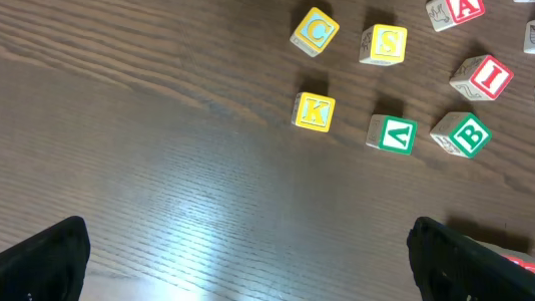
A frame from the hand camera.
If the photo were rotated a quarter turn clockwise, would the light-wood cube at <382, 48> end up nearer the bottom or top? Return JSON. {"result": "bottom"}
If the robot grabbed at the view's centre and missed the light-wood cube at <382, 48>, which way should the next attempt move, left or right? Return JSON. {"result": "right"}
